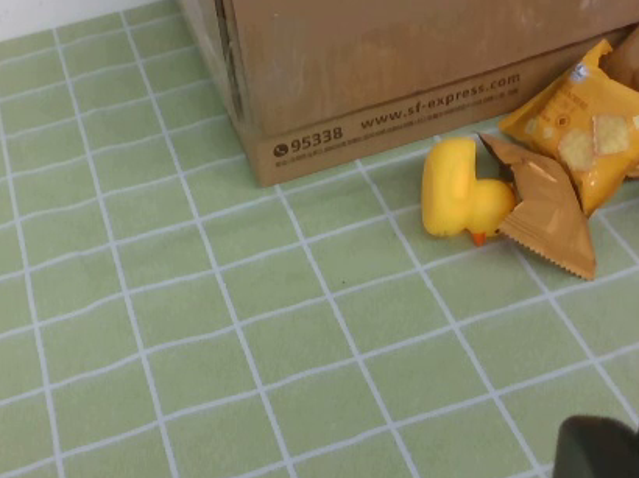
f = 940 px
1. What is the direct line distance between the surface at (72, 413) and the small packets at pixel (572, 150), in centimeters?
28.1 centimeters.
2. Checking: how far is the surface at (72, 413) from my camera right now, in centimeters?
43.3 centimeters.
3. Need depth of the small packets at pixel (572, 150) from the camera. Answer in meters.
0.492 meters.
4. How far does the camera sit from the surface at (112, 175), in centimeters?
54.8 centimeters.
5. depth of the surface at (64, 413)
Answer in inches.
17.1 inches.
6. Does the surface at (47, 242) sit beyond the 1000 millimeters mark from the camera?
No.
